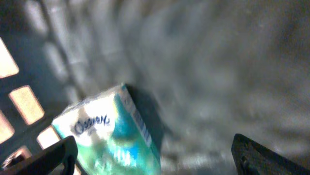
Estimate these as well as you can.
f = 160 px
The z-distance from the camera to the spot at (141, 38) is 4.2 in.
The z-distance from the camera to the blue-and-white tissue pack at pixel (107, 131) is 4.2 in.
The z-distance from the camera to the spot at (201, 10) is 3.8 in.
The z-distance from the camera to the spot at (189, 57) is 4.2 in.
